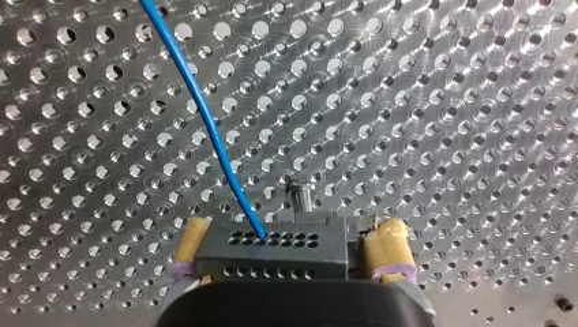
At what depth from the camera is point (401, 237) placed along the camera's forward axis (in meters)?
0.116

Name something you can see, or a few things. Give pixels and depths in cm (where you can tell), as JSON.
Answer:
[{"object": "small metal pin", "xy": [297, 195], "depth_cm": 25.7}, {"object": "blue cable", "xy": [210, 124]}, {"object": "perforated table", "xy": [442, 102], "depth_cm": 24.0}, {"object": "black connector", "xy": [273, 252], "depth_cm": 11.1}]

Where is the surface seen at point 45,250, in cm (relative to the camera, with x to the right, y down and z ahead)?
(-16.4, 5.0, 27.6)

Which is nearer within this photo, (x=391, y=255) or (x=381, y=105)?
(x=391, y=255)

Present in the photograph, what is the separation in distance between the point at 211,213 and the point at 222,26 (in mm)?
118

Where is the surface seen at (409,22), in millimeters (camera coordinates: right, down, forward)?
(63, -80, 217)

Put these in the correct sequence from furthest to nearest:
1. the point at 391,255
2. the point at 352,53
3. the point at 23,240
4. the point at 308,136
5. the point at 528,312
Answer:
the point at 528,312 > the point at 23,240 > the point at 308,136 > the point at 352,53 > the point at 391,255

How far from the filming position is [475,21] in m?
0.218

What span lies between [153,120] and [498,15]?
197mm

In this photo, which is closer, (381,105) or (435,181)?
(381,105)

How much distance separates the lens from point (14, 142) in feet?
0.783

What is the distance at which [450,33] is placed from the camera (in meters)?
0.221

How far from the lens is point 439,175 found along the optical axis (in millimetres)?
263

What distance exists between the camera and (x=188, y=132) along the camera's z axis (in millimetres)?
242

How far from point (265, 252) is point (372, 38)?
0.153m

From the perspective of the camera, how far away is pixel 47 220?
0.870 feet

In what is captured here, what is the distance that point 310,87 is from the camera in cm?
23.2

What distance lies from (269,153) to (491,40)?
0.454 feet
